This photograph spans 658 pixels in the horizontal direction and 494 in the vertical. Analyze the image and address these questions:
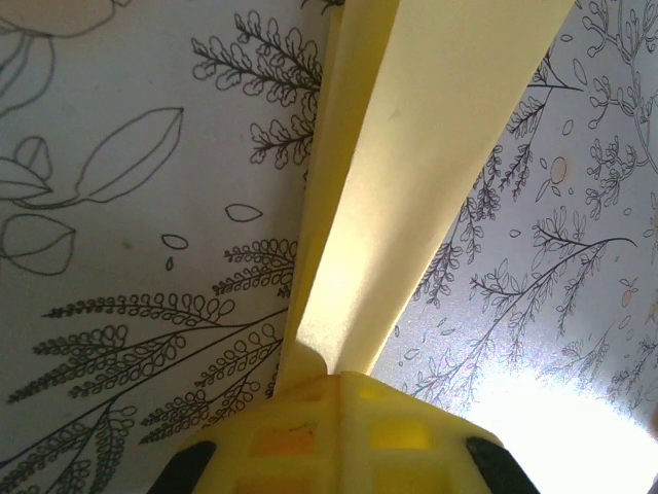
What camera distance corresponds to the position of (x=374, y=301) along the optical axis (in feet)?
0.303

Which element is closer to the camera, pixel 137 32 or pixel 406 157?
pixel 137 32

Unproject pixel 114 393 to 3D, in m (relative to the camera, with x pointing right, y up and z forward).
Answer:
(-0.037, -0.025, 0.068)

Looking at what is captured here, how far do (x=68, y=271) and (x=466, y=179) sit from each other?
85 mm

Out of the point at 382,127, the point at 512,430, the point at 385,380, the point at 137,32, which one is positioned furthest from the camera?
the point at 512,430

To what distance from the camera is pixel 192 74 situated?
0.065 meters

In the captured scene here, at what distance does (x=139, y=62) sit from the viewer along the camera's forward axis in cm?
6.1

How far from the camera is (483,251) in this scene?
11.6 cm

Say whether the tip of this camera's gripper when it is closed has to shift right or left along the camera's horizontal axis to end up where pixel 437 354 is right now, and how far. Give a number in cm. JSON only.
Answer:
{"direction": "right", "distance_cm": 2.8}

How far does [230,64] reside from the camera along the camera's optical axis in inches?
2.70

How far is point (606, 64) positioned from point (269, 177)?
0.128 meters

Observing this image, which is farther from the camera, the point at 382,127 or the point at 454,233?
the point at 454,233

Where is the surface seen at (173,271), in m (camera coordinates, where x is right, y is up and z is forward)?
(-0.028, -0.004, 0.070)

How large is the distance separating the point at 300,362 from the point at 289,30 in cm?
6.6

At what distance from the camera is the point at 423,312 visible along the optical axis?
0.349 ft

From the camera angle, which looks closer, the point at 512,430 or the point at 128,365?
the point at 128,365

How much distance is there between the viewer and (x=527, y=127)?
0.383 feet

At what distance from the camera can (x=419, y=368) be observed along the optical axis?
0.110 metres

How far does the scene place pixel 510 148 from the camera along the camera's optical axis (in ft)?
0.374

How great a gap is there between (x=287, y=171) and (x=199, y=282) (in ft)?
0.087

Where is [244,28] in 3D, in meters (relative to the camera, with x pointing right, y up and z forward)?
(-0.015, 0.038, 0.069)

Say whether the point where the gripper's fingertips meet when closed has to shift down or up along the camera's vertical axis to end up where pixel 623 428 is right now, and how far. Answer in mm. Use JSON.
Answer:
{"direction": "down", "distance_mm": 60}

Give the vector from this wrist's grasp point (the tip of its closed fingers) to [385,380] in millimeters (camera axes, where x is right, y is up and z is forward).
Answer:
(12, 0, 10)

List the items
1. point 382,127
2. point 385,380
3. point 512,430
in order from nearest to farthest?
1. point 382,127
2. point 385,380
3. point 512,430

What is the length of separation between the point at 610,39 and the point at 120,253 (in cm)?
16.0

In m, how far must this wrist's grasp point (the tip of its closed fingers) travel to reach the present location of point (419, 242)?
0.040

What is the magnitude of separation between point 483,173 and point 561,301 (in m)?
0.069
